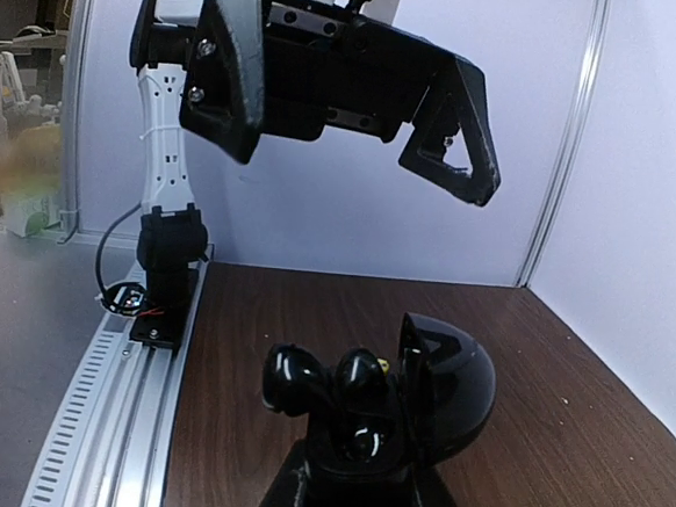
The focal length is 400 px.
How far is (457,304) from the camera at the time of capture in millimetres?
720

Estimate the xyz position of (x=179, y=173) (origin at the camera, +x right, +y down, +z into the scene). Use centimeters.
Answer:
(-20.0, -10.0, 46.2)

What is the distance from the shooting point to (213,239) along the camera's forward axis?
728mm

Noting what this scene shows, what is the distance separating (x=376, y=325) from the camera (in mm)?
608

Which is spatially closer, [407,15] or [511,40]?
[407,15]

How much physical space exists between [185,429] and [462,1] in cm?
80.0

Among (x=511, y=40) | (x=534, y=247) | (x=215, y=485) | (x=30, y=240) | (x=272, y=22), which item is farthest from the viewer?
(x=534, y=247)

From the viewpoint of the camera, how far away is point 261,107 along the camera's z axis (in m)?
0.11

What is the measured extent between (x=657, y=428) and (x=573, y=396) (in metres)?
0.17

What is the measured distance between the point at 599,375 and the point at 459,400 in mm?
678

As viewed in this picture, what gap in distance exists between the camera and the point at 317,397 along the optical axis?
0.245ft

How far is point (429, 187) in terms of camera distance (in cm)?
76.1

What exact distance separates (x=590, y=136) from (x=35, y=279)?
1.10m

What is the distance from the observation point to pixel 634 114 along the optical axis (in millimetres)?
590

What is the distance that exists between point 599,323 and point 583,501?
433 mm

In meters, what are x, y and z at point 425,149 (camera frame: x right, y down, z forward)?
(0.046, -0.055, 0.198)

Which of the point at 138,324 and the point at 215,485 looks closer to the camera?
the point at 215,485

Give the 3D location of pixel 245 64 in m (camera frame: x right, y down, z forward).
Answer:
(-0.029, -0.059, 0.112)

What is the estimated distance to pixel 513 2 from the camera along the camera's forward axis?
2.030ft

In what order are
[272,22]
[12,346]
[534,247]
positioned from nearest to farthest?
[272,22], [12,346], [534,247]

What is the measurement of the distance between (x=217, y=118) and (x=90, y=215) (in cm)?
67.8

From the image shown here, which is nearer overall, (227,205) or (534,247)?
(227,205)

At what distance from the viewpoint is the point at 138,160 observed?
641 millimetres
